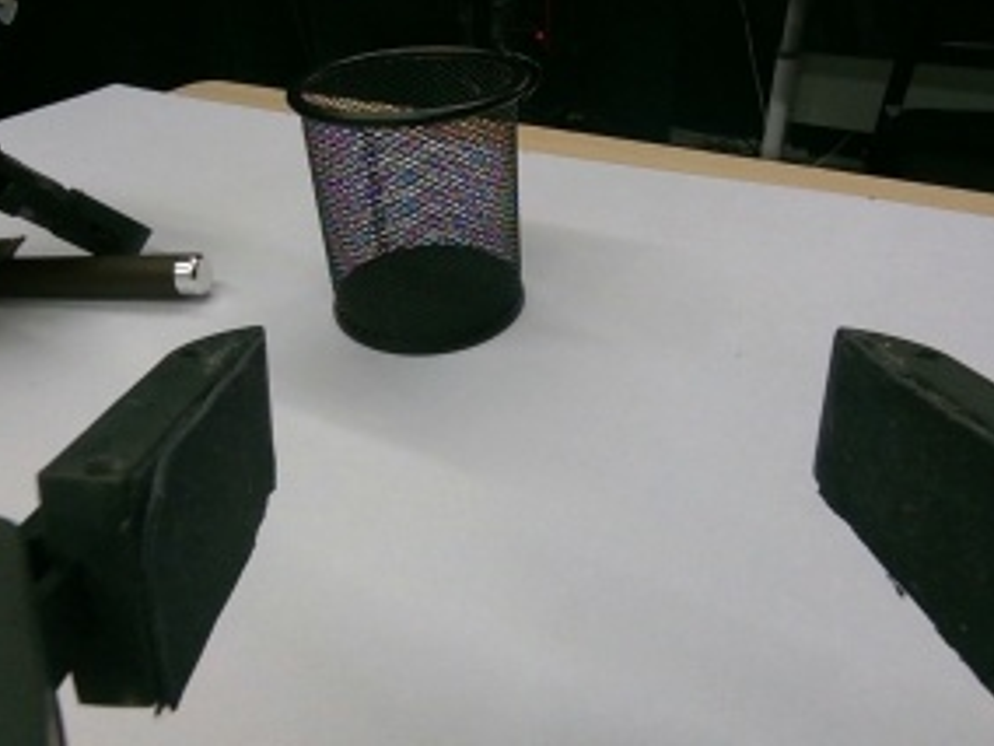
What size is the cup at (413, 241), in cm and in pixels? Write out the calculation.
Real span ≈ 12.5 cm
Endpoints: (413, 50), (413, 351)
Apparent span = 351 − 50 = 301 px
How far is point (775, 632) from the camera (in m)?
0.195
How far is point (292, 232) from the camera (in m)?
0.403
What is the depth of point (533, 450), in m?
0.256
